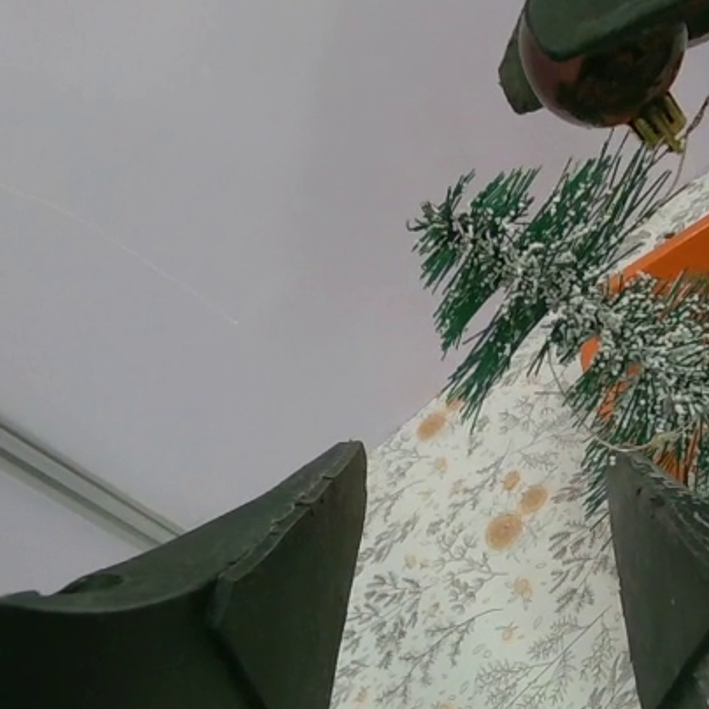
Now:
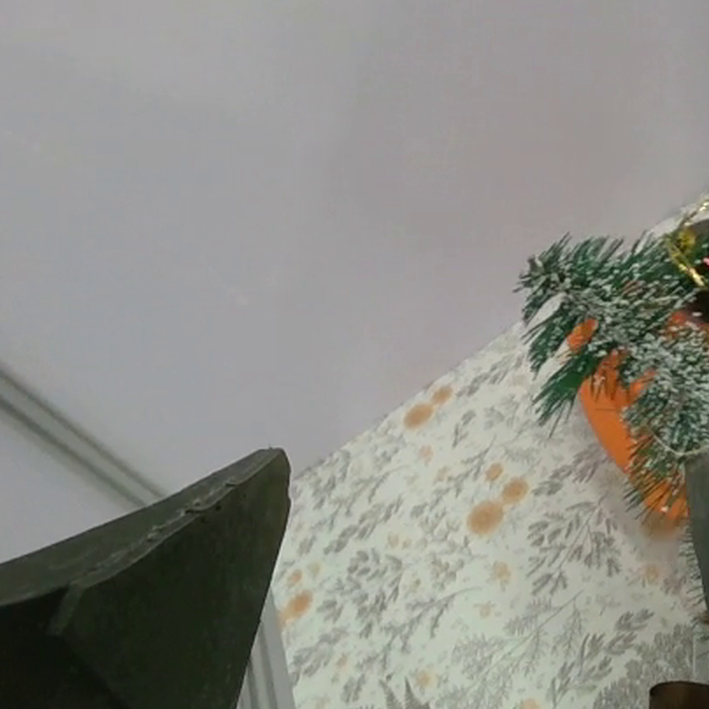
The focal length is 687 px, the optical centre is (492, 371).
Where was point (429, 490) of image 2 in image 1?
[444, 504]
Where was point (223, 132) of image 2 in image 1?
[191, 146]
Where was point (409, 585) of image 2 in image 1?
[428, 609]
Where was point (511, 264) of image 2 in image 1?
hidden
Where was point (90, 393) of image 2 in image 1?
[86, 431]
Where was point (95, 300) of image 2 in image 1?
[79, 335]
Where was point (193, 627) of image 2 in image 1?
on the gripper
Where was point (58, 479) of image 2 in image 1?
[59, 523]
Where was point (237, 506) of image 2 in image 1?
on the gripper
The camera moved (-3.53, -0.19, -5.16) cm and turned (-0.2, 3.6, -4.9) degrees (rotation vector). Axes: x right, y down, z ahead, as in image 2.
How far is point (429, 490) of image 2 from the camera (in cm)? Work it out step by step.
In image 1: (444, 504)
Lens distortion: small
Corrected for the turn = (444, 504) rotated by (0.2, -3.6, 4.9) degrees = (389, 496)
Shift in x = 389 − 429 = -40 px
Pixels from centre = 389 − 492 = -103 px
Depth = (focal length × move right − pixels from centre × move ahead) ÷ shift = (687 × (-3.53) − (-103) × (-5.16)) ÷ (-40) = (-2425.11 − 531.48) ÷ (-40) = -2956.59 ÷ (-40) = 73.9 cm
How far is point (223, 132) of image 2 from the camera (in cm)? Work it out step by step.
In image 1: (191, 146)
Lens distortion: small
Corrected for the turn = (191, 146) rotated by (0.2, -3.6, 4.9) degrees = (159, 109)
Shift in x = 159 − 223 = -64 px
Pixels from centre = 159 − 492 = -333 px
Depth = (focal length × move right − pixels from centre × move ahead) ÷ shift = (687 × (-3.53) − (-333) × (-5.16)) ÷ (-64) = (-2425.11 − 1718.28) ÷ (-64) = -4143.39 ÷ (-64) = 64.7 cm
